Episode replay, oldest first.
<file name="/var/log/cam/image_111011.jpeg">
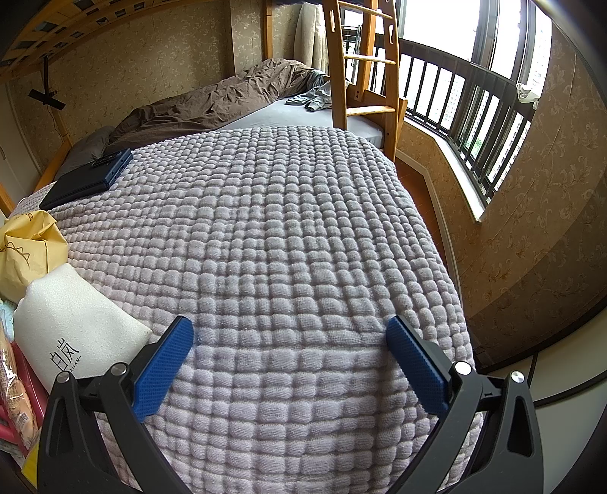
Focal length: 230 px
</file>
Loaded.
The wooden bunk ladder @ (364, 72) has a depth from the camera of 94.9cm.
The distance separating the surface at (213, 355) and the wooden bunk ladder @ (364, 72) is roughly 142.7cm.
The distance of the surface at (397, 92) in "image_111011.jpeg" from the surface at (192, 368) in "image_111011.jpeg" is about 129.3cm.
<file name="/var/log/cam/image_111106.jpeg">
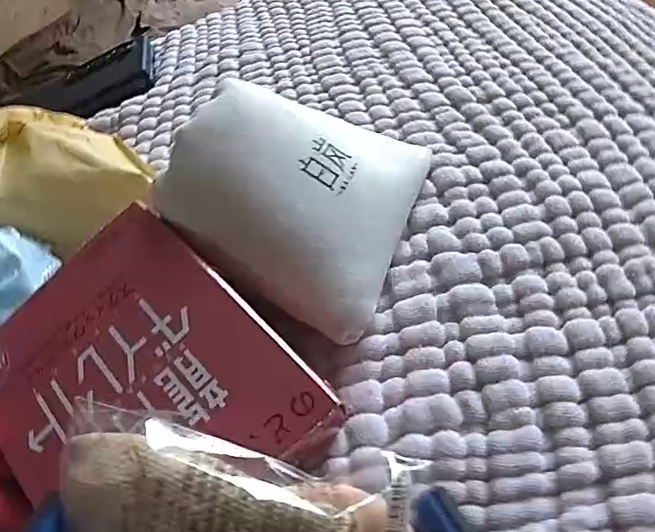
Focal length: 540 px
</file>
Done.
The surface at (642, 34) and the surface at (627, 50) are 2.5cm apart.
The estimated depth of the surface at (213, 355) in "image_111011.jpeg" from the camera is 11.1cm.
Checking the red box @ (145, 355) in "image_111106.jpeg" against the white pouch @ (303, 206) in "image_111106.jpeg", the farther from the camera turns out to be the white pouch.
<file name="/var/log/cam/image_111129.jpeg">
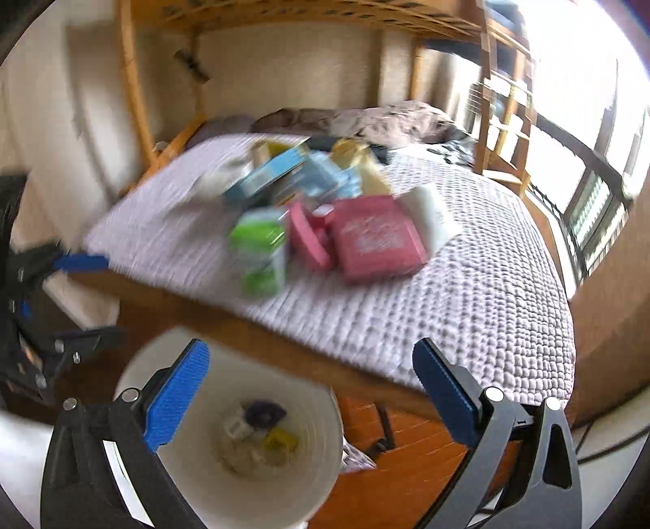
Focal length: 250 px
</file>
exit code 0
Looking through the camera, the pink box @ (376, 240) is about 18.1cm away.
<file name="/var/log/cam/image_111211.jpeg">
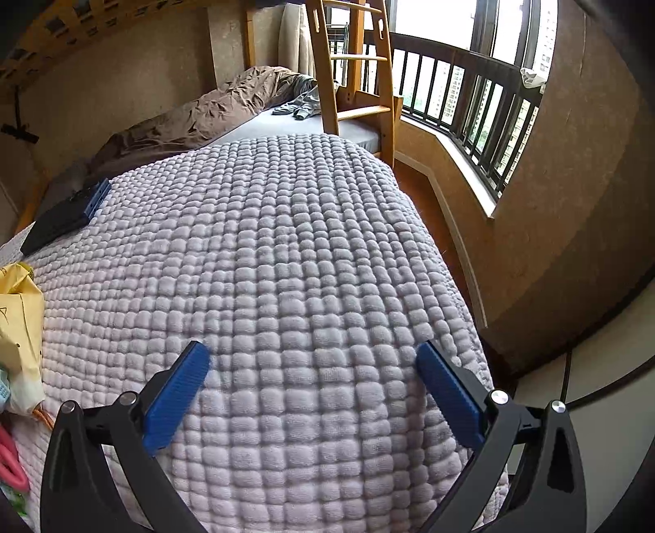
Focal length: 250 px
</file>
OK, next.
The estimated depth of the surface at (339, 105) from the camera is 121.7cm.
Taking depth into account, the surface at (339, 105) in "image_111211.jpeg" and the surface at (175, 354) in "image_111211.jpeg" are 153.7cm apart.
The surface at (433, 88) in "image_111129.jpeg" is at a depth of 169.3cm.
